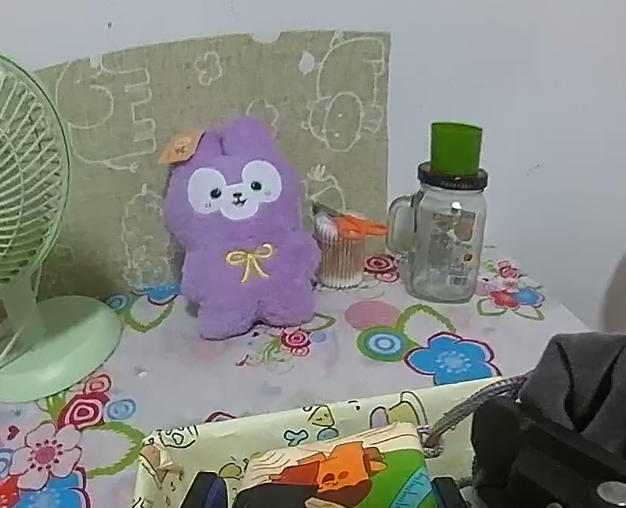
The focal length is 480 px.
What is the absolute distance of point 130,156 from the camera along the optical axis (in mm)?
504

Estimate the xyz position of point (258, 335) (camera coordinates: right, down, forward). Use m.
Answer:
(-0.053, 0.079, 0.460)

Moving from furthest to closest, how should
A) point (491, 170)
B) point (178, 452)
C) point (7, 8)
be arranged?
1. point (491, 170)
2. point (7, 8)
3. point (178, 452)

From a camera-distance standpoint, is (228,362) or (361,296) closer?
(228,362)

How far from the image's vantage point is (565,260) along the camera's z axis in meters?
0.697

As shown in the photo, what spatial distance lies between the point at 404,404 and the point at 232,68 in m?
0.407

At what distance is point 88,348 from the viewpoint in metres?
0.425

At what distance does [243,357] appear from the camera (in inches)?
16.84

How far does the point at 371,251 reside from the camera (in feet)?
1.970

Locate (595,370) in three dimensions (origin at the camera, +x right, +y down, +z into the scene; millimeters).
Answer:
(58, 21, 85)

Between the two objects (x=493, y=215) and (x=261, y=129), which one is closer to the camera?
(x=261, y=129)

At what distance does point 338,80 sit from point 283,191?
0.158 m

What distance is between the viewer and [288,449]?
0.134 m

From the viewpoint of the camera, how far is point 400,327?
463mm

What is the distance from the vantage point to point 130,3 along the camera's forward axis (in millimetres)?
437

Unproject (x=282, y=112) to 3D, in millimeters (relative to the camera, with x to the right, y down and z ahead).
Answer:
(-33, -161, 525)

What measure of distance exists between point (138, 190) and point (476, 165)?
0.362 m

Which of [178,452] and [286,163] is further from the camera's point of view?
[286,163]

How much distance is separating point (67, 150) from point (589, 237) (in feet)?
2.376

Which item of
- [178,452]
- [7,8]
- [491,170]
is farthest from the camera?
[491,170]

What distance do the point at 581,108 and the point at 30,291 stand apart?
0.723 meters

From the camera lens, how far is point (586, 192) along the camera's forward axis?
65.5 centimetres

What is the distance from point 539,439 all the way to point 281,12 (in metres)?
0.505
